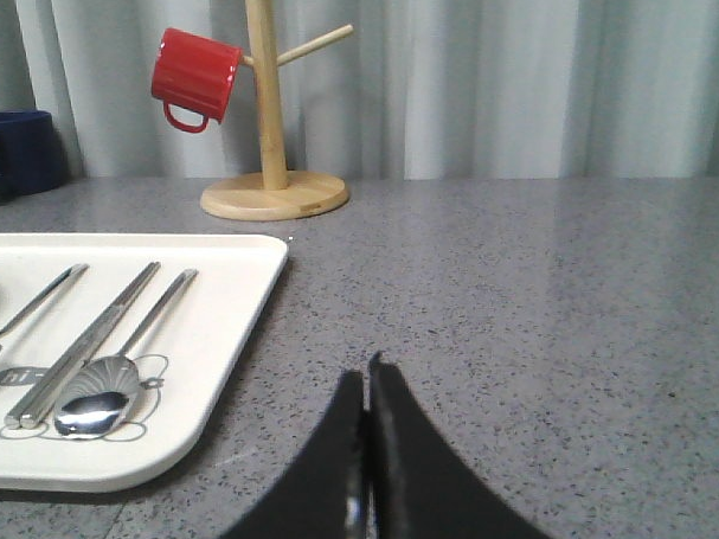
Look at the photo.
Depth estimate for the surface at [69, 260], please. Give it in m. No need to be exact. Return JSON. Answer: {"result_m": 0.45}
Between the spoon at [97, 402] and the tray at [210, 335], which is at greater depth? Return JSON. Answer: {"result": "tray"}
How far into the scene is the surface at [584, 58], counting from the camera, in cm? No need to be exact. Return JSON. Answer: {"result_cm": 60}
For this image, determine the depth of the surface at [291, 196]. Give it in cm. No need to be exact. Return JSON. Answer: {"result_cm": 57}
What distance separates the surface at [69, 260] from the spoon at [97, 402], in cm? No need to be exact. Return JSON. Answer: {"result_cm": 21}
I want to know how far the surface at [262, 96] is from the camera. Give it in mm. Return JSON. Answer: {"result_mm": 550}
